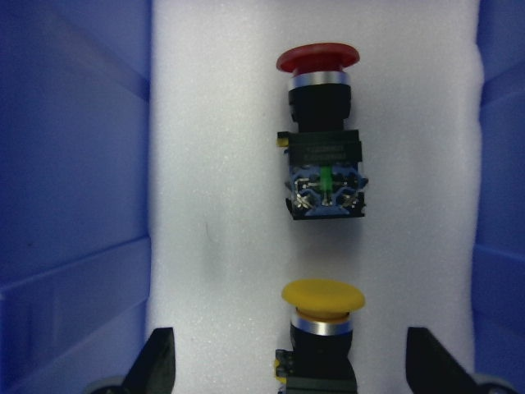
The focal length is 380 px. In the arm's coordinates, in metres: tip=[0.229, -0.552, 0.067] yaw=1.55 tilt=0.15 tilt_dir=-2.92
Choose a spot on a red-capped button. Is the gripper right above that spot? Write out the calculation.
Red-capped button: at (323, 57)
Where the gripper would land: (293, 323)
Gap right in the image ≈ 0.015 m
Gap up in the image ≈ 0.119 m
Image right, in the arm's axes = (cos(yaw), sin(yaw)) = (cos(1.55), sin(1.55)) = (0.021, 1.000)
Image up, in the arm's axes = (-sin(yaw), cos(yaw)) = (-1.000, 0.021)
Move = gap right · image right + gap up · image up = 0.015 · (0.021, 1.000) + 0.119 · (-1.000, 0.021) = (-0.119, 0.017) m
Goal = tip + move = (0.229, -0.552) + (-0.119, 0.017) = (0.110, -0.535) m
Length of the move = √((-0.119)² + 0.017²) = 0.120 m
Lined up (within 0.02 m)? 0.120 ≥ 0.02, so no
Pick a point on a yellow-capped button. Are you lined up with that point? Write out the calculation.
Yellow-capped button: at (320, 299)
Where the gripper would land: (293, 323)
Gap right in the image ≈ 0.013 m
Gap up in the image ≈ 0.011 m
Image right, in the arm's axes = (cos(yaw), sin(yaw)) = (cos(1.55), sin(1.55)) = (0.021, 1.000)
Image up, in the arm's axes = (-sin(yaw), cos(yaw)) = (-1.000, 0.021)
Move = gap right · image right + gap up · image up = 0.013 · (0.021, 1.000) + 0.011 · (-1.000, 0.021) = (-0.011, 0.013) m
Goal = tip + move = (0.229, -0.552) + (-0.011, 0.013) = (0.218, -0.539) m
Length of the move = √((-0.011)² + 0.013²) = 0.017 m
Lined up (within 0.02 m)? 0.017 < 0.02, so yes
